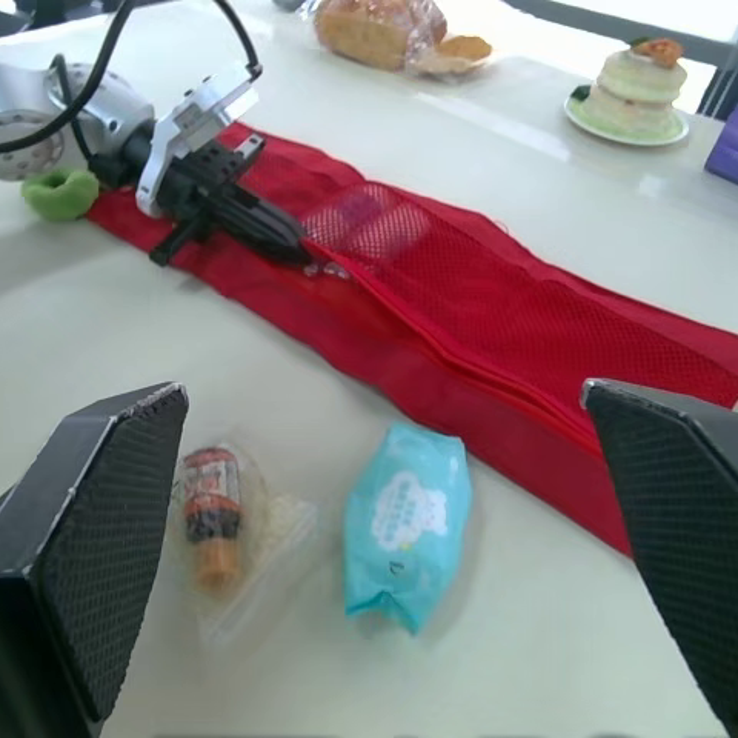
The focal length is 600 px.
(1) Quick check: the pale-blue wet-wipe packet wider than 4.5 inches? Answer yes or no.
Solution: no
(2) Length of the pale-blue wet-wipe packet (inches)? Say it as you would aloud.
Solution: three inches
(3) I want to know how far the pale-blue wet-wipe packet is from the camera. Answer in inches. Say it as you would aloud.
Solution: ten inches
